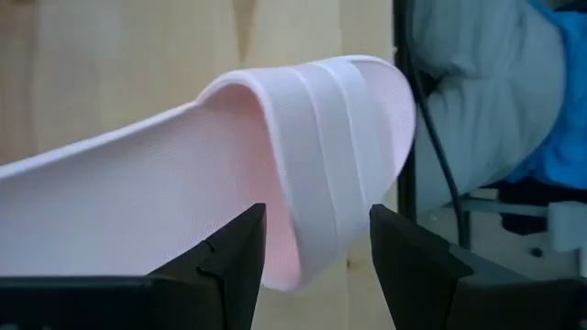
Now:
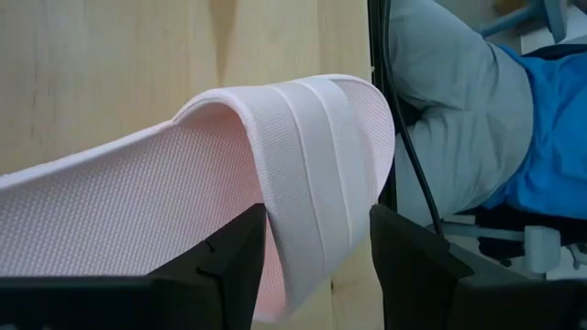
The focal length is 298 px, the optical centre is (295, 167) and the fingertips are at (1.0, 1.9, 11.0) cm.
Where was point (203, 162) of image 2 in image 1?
[224, 142]
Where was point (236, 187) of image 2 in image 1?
[256, 167]
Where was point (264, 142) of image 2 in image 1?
[281, 127]
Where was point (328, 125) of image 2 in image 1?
[346, 108]
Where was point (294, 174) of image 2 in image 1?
[310, 158]
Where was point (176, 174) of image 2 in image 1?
[198, 154]
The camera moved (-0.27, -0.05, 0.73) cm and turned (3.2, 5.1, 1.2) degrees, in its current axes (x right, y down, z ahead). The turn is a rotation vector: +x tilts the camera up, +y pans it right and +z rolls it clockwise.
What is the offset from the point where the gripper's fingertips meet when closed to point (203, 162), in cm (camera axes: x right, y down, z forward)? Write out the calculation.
In image 1: (224, 142)
Lens distortion: small
Without the rotation = (224, 142) rotated by (-3.2, -5.1, -1.2) degrees = (195, 160)
Shift in x = 195 − 203 = -8 px, too small to triangulate
Depth by eye ≈ 12.8 cm
Right of the camera = (x − centre x) × depth / focal length = (203 − 295) × 12.8 / 298 = -4.0 cm
Down from the camera = (y − centre y) × depth / focal length = (162 − 167) × 12.8 / 298 = -0.2 cm
From the fingertips = (right, down, depth) − fingertips = (-4.0, -0.2, 12.8) − (1.0, 1.9, 11.0) = (-5.0, -2.1, 1.8) cm
Is that point where the fingertips would close? no
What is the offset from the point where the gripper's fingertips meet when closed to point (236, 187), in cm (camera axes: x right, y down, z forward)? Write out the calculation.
In image 1: (256, 167)
Lens distortion: small
Without the rotation = (256, 167) rotated by (-3.2, -5.1, -1.2) degrees = (229, 185)
Shift in x = 229 − 236 = -7 px, too small to triangulate
Depth by eye ≈ 14.0 cm
Right of the camera = (x − centre x) × depth / focal length = (236 − 295) × 14.0 / 298 = -2.8 cm
Down from the camera = (y − centre y) × depth / focal length = (187 − 167) × 14.0 / 298 = 0.9 cm
From the fingertips = (right, down, depth) − fingertips = (-2.8, 0.9, 14.0) − (1.0, 1.9, 11.0) = (-3.8, -1.0, 3.0) cm
Is that point where the fingertips would close? no
